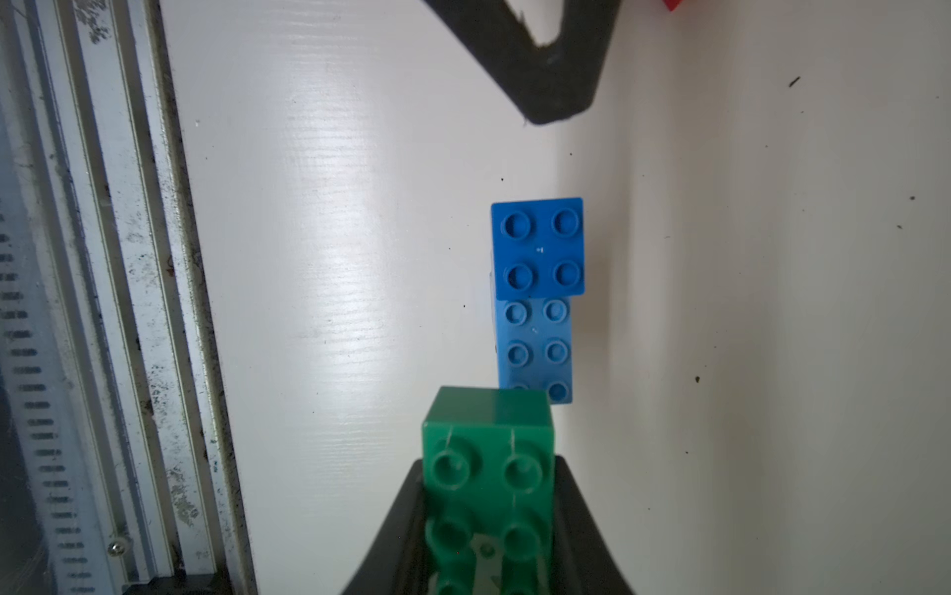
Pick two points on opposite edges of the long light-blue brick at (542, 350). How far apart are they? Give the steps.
Actual size ~ 2.6 cm
Endpoints: (497, 352), (571, 350)
Apparent size = sqrt((571 - 497)**2 + (352 - 350)**2) = 74 px
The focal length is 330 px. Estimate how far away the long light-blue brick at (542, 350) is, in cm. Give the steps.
Distance = focal length * actual size / apparent size = 330 * 2.6 / 74 = 11.6 cm
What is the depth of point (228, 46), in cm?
18.9
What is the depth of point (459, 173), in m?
0.202
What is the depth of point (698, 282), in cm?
21.6
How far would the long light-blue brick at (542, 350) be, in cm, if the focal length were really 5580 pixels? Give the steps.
Distance = focal length * actual size / apparent size = 5580 * 2.6 / 74 = 196.1 cm
